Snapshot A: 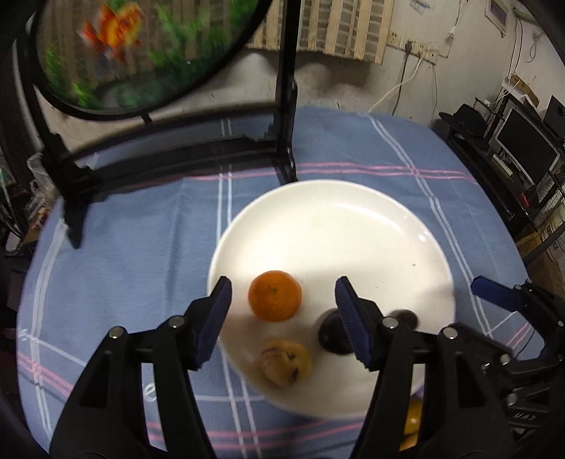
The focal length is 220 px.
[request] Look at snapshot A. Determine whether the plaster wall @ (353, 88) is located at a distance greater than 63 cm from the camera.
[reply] Yes.
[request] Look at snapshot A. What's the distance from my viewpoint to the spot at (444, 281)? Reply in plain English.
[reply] About 18.9 cm.
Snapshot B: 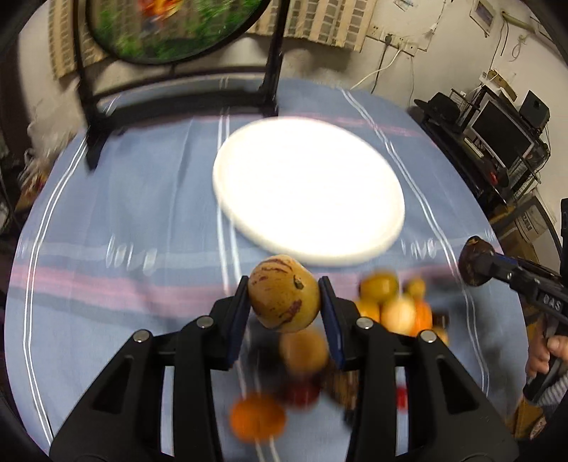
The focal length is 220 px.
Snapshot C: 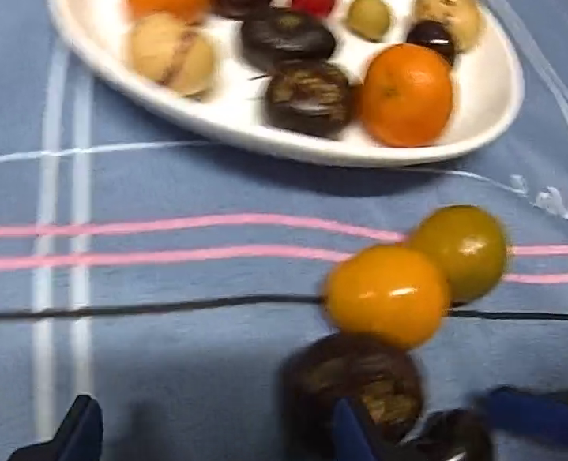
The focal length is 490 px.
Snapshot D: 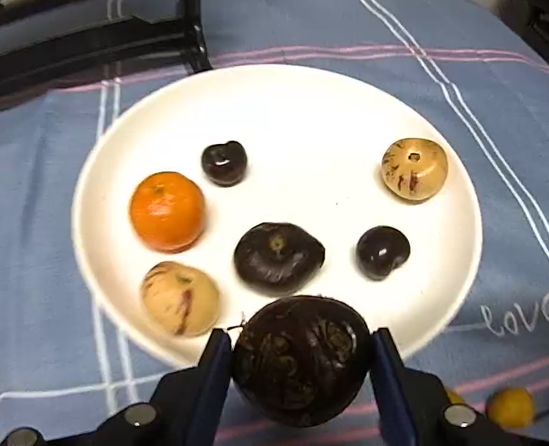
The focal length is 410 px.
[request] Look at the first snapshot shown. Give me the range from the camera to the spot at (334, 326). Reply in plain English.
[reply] I'd estimate 16.4 cm.
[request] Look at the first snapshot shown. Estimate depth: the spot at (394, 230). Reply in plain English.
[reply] Somewhere near 24.2 cm.
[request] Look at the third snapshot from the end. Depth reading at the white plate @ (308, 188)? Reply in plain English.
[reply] Estimated at 29.0 cm.
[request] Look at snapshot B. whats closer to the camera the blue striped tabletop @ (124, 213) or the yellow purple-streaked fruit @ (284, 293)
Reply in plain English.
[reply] I'd say the yellow purple-streaked fruit.
